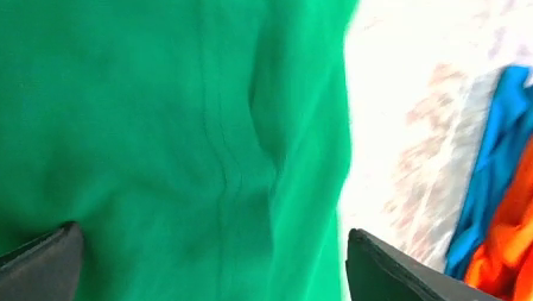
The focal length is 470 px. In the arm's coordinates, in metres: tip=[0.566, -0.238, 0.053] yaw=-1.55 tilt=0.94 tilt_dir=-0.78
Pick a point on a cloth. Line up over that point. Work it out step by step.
Cloth: pixel (520, 107)
Going straight down, the gripper lands at: (160, 214)
Offset right in the picture ~ 0.347 m
Offset up in the picture ~ 0.014 m
Picture right, in the arm's axes = (cos(yaw), sin(yaw)) = (cos(-1.55), sin(-1.55)) = (0.021, -1.000)
Picture up, in the arm's axes = (-sin(yaw), cos(yaw)) = (1.000, 0.021)
Move = offset right * picture right + offset up * picture up = 0.347 * (0.021, -1.000) + 0.014 * (1.000, 0.021) = (0.021, -0.347) m
New position = tip + move = (0.566, -0.238) + (0.021, -0.347) = (0.587, -0.585) m
Length of the move = sqrt(0.021**2 + (-0.347)**2) = 0.348 m
Lined up already (within 0.02 m)? 0.348 >= 0.02, so no
